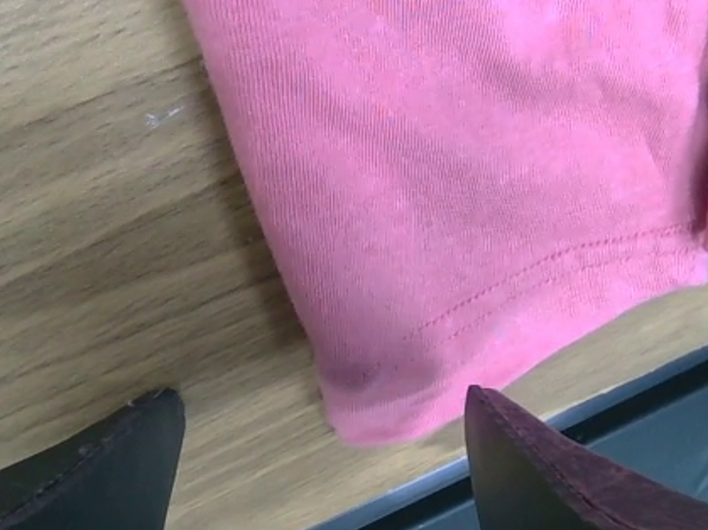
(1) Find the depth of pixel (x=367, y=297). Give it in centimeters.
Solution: Looks like 14 centimeters.
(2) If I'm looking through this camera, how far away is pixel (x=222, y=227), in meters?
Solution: Estimated at 0.13 meters.
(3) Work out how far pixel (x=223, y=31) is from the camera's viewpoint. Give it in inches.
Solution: It's roughly 4 inches from the lens.
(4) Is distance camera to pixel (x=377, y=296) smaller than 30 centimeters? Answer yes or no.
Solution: Yes.
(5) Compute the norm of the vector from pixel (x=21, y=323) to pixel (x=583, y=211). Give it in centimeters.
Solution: Around 13 centimeters, point to point.
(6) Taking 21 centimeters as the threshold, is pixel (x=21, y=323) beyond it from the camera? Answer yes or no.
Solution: No.
